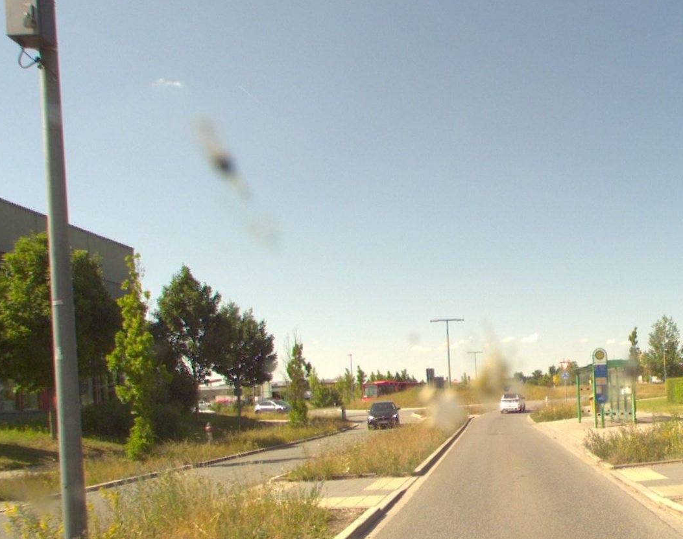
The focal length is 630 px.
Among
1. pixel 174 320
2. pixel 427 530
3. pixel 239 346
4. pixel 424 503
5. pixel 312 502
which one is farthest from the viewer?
pixel 239 346

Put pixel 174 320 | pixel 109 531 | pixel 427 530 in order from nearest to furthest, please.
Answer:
pixel 109 531
pixel 427 530
pixel 174 320

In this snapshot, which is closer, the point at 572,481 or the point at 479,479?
the point at 572,481

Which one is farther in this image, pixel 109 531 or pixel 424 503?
pixel 424 503

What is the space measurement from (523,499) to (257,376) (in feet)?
130

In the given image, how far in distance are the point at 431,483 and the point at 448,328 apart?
37.1 metres

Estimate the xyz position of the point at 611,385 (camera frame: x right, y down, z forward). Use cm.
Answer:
(1191, 482, 2597)

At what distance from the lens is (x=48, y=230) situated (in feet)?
17.9

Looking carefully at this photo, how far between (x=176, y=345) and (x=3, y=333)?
50.5ft

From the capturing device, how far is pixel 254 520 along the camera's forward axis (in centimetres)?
705

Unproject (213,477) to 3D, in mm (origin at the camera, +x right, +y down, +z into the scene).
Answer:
(-1382, 2316, 7444)

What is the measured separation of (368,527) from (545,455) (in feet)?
30.2

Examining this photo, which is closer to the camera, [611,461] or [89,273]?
[611,461]

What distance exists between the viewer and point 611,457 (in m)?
11.7

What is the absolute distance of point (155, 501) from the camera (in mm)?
7752

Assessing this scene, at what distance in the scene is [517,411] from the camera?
44874 mm

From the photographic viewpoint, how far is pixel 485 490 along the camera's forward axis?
9536 millimetres

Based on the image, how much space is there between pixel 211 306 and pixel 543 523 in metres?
35.4

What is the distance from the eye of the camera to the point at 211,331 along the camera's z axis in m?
41.0

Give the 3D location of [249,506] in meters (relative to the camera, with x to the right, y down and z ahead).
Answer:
(-1.07, 2.78, 7.70)

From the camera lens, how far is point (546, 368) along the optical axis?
45.8 m

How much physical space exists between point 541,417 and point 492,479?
74.5ft

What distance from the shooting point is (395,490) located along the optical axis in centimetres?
1016
